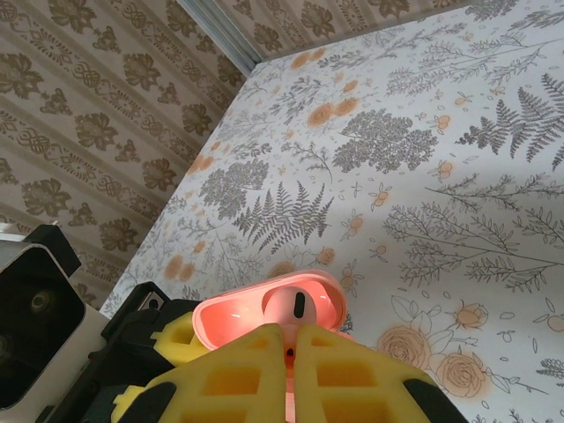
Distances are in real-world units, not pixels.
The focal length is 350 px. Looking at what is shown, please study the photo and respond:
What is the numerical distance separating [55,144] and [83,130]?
0.05 m

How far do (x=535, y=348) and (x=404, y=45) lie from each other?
0.38 metres

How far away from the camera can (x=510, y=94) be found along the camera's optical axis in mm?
306

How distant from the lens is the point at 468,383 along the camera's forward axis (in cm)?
21.8

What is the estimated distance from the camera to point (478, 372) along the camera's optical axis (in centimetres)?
21.7

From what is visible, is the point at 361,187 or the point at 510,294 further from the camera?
the point at 361,187

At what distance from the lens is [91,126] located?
60.5 centimetres

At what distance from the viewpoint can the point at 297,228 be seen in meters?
0.39

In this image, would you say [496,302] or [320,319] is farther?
[496,302]

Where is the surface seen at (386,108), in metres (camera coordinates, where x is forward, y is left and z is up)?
(0.399, -0.118, 0.119)

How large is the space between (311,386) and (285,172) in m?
0.41

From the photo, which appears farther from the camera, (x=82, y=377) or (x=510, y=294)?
(x=510, y=294)

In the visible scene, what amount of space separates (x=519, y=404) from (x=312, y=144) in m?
0.34

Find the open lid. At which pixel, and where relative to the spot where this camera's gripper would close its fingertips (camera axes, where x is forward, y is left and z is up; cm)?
(233, 315), offset (3.1, 1.9, -0.2)

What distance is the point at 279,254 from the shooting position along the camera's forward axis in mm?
385

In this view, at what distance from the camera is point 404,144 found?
35.3 cm

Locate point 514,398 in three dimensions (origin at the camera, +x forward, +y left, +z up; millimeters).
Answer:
(200, -135, -110)

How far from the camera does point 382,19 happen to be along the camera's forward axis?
0.53m
